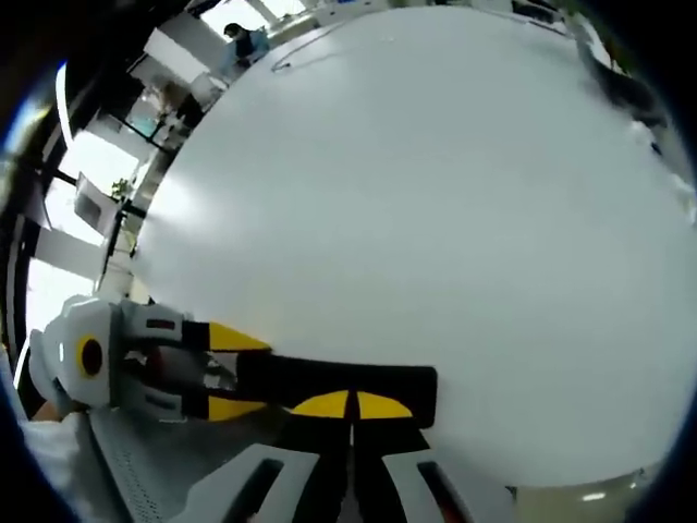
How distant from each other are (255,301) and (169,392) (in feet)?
0.373

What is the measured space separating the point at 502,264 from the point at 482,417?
0.316ft

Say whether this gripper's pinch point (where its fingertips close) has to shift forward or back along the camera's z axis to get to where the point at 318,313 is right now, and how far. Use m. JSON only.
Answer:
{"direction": "forward", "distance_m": 0.039}

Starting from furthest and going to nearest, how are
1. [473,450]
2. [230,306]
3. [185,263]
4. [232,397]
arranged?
[185,263] > [230,306] > [232,397] > [473,450]

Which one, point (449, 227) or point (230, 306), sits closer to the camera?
point (449, 227)

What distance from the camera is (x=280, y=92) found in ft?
1.076

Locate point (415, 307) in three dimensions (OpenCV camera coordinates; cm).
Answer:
(4.0, 1.7, 14.0)

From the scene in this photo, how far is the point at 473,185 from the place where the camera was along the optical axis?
0.142 m

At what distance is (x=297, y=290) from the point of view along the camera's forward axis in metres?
0.180

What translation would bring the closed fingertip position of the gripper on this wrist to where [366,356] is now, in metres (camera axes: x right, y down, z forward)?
(-0.002, -0.005, 0.016)

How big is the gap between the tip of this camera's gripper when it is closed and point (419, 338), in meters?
0.037

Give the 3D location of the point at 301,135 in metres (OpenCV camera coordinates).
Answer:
(-0.063, -0.178, 0.239)

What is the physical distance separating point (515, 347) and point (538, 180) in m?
0.125

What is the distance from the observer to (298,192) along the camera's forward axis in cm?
20.9

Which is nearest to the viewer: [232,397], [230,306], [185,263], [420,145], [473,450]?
[473,450]

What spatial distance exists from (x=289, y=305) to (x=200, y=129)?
0.791m

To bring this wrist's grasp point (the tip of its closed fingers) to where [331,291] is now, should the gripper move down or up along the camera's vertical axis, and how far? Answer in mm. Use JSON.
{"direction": "up", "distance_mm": 47}

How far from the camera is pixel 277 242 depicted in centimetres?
20.3

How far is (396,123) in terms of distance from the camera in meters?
0.185

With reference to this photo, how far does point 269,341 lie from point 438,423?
14.2 cm

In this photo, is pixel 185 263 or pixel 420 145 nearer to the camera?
pixel 420 145

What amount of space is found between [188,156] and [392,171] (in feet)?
2.094

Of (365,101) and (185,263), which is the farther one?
(185,263)

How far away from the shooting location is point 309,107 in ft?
0.841

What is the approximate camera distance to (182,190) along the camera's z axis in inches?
15.19

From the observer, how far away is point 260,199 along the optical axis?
0.232 metres

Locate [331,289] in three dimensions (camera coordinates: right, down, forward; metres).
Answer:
(-0.015, 0.007, 0.167)
